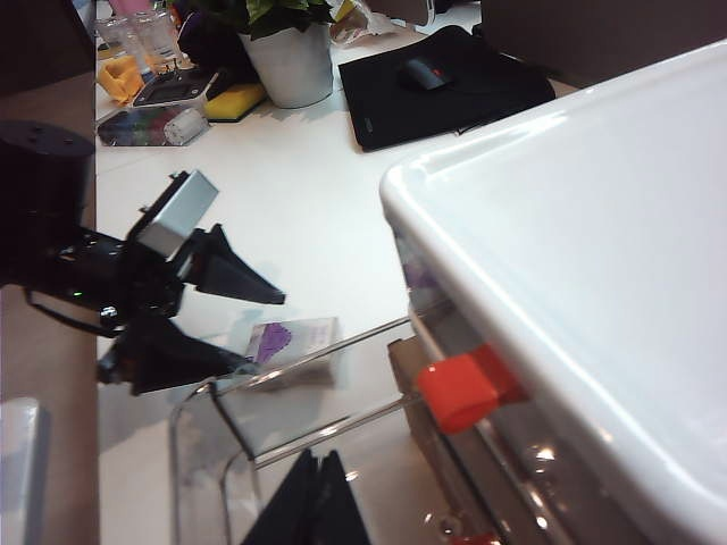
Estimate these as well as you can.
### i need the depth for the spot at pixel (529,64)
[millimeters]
The camera is 824 mm from the spot at pixel (529,64).

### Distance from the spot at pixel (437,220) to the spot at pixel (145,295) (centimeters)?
It comes to 31.8 cm.

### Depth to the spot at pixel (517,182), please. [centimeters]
Estimated at 14.1 cm.

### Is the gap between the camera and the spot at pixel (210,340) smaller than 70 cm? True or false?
True.

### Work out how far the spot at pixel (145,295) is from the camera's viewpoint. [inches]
Approximately 15.3 in.

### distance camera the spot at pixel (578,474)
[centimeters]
The depth is 10.4 cm.

